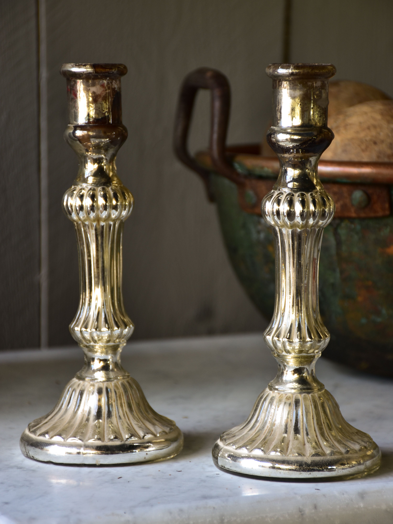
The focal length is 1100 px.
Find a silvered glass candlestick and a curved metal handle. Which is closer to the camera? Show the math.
Silvered glass candlestick: pixel (297, 325), depth ~ 68.0 cm
Curved metal handle: pixel (216, 123), depth ~ 86.0 cm
Comparison: 68.0 < 86.0
Closer to the camera: silvered glass candlestick
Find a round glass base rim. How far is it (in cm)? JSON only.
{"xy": [295, 465], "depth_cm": 66.6}
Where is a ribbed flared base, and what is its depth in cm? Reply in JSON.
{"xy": [296, 439], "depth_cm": 67.4}
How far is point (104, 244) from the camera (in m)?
0.711
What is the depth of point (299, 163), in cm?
67.1
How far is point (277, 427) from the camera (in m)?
0.681
